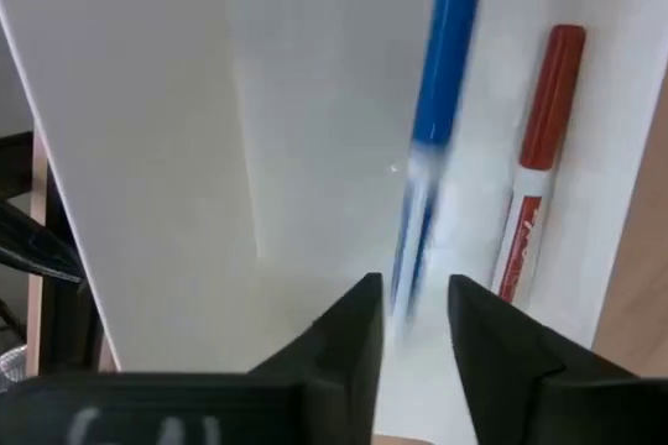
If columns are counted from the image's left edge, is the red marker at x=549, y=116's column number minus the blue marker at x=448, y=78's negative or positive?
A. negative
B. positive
B.
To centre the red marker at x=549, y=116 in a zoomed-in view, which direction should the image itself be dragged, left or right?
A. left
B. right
A.
